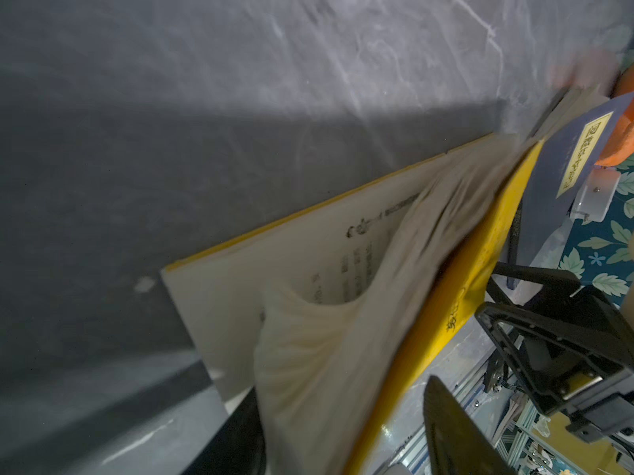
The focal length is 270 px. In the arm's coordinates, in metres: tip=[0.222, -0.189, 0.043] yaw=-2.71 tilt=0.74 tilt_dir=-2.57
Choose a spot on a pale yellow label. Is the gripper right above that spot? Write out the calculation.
Pale yellow label: pixel (593, 129)
Where the gripper would land: (296, 339)
Error right in the picture ≈ 0.320 m
Error up in the picture ≈ 0.082 m
Picture right, in the arm's axes = (cos(yaw), sin(yaw)) = (cos(-2.71), sin(-2.71)) = (-0.908, -0.418)
Picture up, in the arm's axes = (-sin(yaw), cos(yaw)) = (0.418, -0.908)
Move = error right × picture right + error up × picture up = 0.320 × (-0.908, -0.418) + 0.082 × (0.418, -0.908) = (-0.256, -0.208) m
New position = tip + move = (0.222, -0.189) + (-0.256, -0.208) = (-0.034, -0.397) m
Distance to move = √((-0.256)² + (-0.208)²) = 0.330 m
Lined up (within 0.02 m)? 0.330 ≥ 0.02, so no
